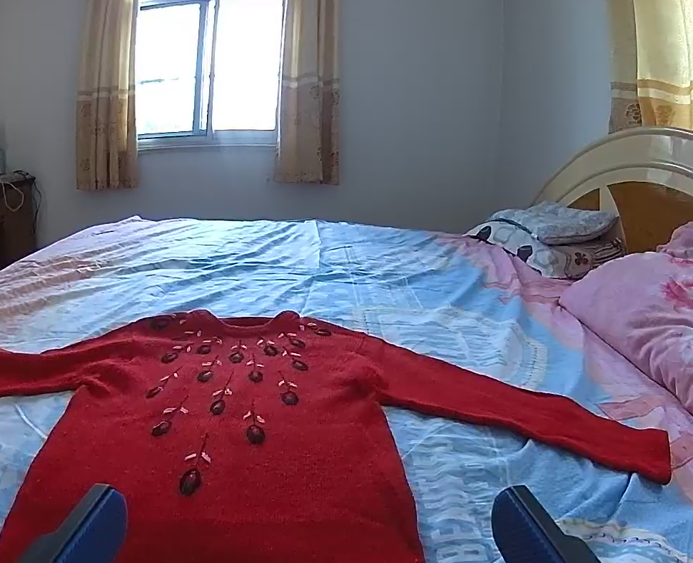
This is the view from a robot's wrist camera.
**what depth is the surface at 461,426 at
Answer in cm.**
45.4 centimeters

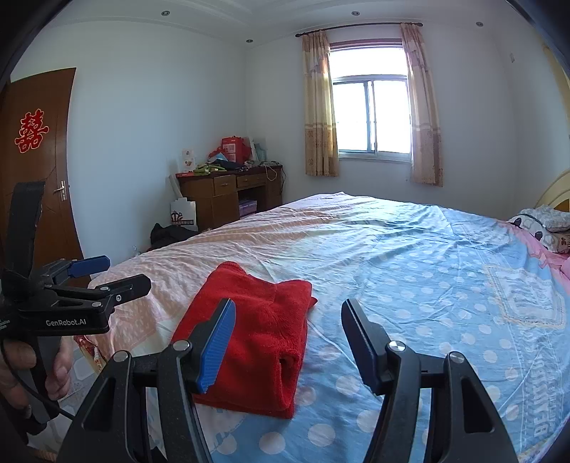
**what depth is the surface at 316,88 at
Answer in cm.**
196.9 centimeters

